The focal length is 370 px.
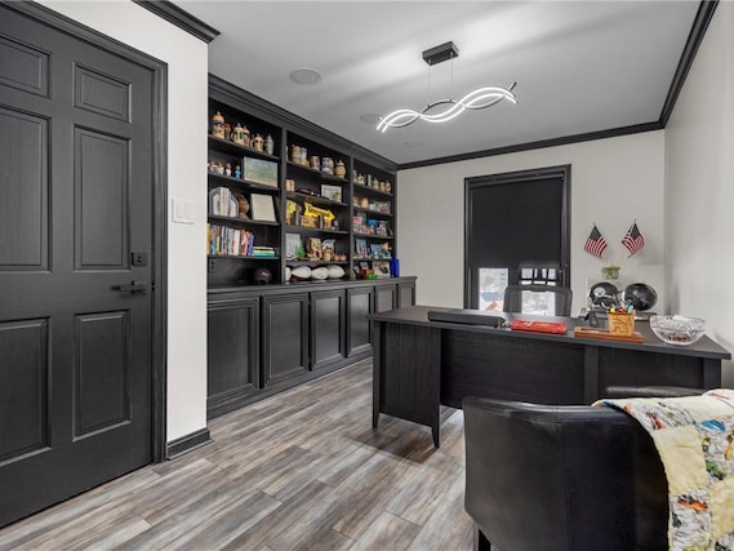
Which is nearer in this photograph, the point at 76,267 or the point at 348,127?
the point at 76,267

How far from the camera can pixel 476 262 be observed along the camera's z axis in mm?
5001

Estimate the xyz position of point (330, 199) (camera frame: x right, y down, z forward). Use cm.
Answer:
(-42, -87, 427)

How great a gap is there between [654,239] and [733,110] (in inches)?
99.3

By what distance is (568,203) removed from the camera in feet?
14.5

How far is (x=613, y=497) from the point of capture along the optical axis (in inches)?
38.3

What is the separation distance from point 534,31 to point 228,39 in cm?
193

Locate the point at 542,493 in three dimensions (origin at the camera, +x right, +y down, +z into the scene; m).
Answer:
(0.46, 0.57, 1.01)

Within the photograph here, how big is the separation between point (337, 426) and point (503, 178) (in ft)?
11.9

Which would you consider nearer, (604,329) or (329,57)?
(604,329)

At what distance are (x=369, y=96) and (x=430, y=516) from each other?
3070mm

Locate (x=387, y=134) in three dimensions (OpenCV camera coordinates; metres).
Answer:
(0.22, -1.59, 4.27)

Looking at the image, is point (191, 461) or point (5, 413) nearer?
point (5, 413)

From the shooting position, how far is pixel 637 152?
13.4ft

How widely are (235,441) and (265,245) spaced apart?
1866mm

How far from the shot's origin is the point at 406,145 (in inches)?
181

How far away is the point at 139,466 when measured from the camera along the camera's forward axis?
208cm

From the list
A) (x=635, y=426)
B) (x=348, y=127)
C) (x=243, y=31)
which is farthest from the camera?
(x=348, y=127)

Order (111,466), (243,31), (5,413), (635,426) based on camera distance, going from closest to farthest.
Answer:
(635,426) → (5,413) → (111,466) → (243,31)

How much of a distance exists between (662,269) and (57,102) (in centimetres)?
511

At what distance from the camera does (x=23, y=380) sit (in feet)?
5.41

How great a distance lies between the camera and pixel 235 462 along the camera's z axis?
86.5 inches

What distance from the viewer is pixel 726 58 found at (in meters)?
1.94
